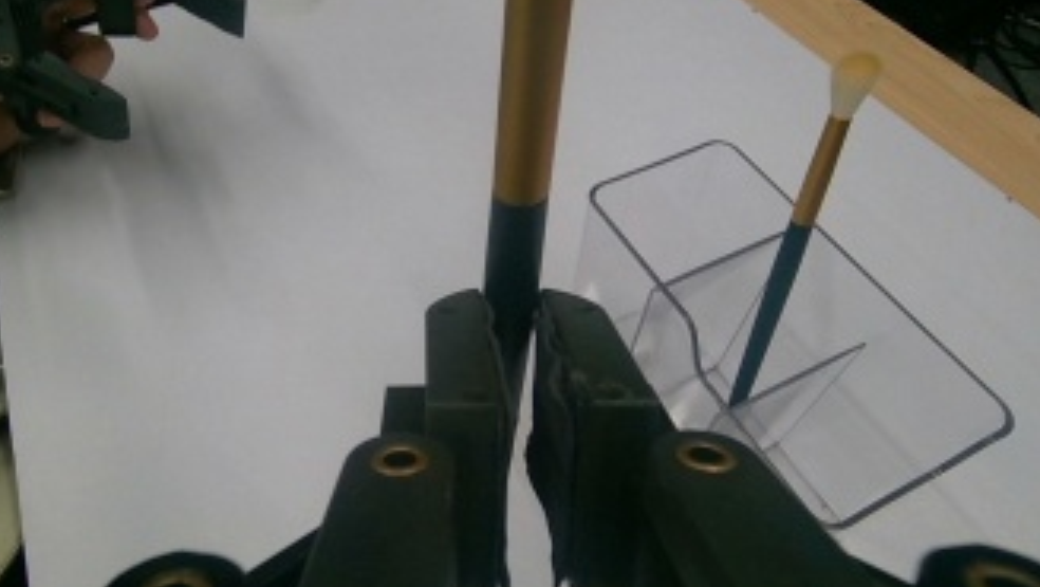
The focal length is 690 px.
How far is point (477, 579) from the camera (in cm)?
7.6
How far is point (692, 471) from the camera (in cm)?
6.6
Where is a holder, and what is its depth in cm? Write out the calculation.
Pixel: (889, 448)
Edge pixels: (601, 182), (915, 483)
Apparent size = sqrt((915 - 601)^2 + (483 - 182)^2) = 435 px
True size ≈ 14.5 cm
Distance from the camera = focal length * true size / apparent size = 690 * 14.5 / 435 = 23.0 cm
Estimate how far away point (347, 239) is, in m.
0.36
